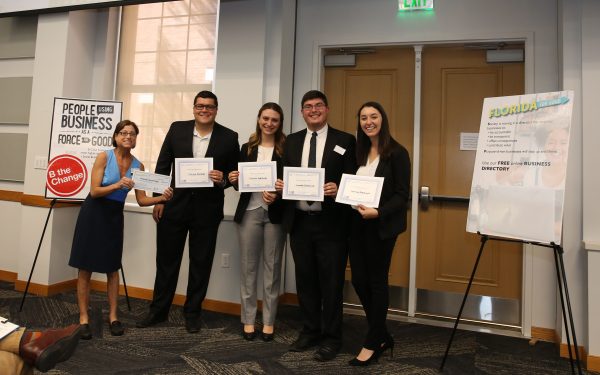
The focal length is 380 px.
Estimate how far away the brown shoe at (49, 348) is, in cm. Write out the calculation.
Opposite edges: (19, 345), (77, 345)
Physical size across the line of sight ≈ 22.3 cm
Size in pixels = 77 - 19 = 58 px
Depth = focal length · physical size / size in pixels = 380 · 22.3 / 58 = 146.1 cm
